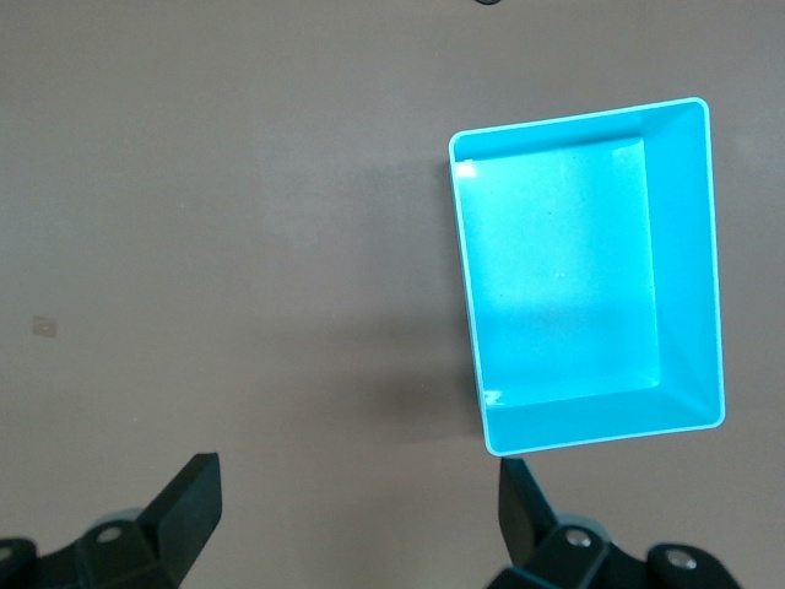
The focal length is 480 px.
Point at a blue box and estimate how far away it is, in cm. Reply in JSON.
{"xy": [584, 211], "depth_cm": 54.0}
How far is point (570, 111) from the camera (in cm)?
52.7
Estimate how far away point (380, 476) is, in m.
0.588
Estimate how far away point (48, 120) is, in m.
0.535
